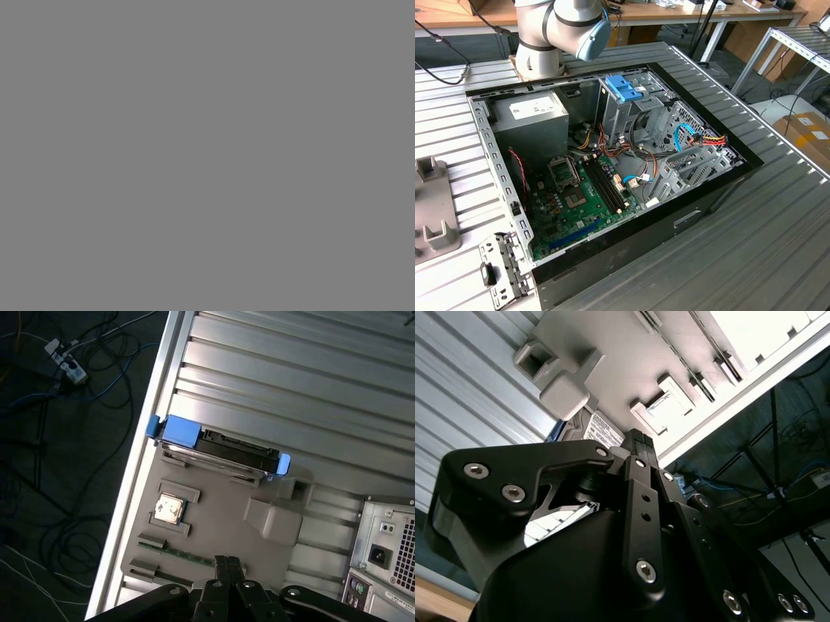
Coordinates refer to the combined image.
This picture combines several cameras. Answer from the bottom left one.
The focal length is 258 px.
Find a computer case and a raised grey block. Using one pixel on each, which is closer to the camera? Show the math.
Computer case: at (390, 557), depth ~ 29.8 cm
Raised grey block: at (276, 521), depth ~ 21.2 cm
Compare the depths: 21.2 < 29.8
Closer: raised grey block
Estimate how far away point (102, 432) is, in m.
1.172
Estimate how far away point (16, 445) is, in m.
1.046
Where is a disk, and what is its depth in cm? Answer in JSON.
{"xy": [227, 450], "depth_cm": 20.5}
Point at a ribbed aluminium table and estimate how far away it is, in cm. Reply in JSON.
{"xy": [311, 369], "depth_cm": 36.5}
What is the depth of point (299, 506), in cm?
35.3
